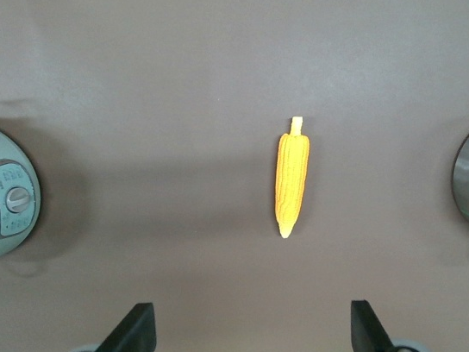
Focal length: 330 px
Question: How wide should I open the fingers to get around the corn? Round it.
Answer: About 5 centimetres

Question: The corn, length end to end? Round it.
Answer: About 21 centimetres

